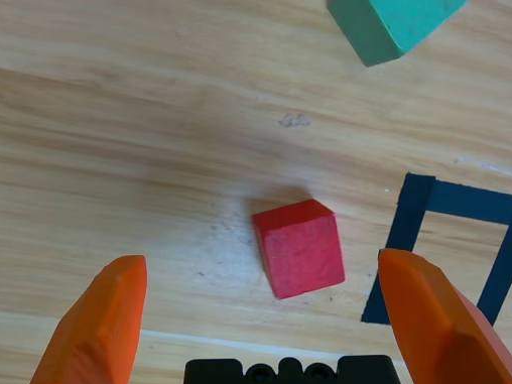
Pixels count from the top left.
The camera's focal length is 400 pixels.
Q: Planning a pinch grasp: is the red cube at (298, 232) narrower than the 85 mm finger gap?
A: yes
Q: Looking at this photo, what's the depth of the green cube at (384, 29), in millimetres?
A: 182 mm
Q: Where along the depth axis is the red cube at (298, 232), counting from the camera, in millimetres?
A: 204 mm
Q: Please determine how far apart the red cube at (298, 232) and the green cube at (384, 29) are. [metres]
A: 0.103 m
